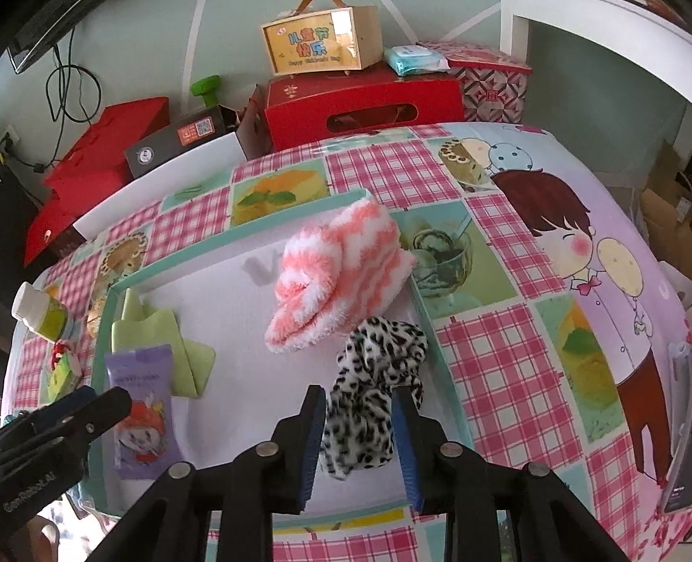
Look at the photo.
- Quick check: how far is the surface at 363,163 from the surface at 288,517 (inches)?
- Around 13.4 inches.
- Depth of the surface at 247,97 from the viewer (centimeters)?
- Around 57.7 centimeters.
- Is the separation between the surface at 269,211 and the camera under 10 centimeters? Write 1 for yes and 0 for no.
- 0
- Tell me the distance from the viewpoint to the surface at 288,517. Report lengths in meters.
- Around 0.133 meters.
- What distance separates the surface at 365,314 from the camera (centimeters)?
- Around 16.0 centimeters.
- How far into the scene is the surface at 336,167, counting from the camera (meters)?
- Around 0.322 meters.
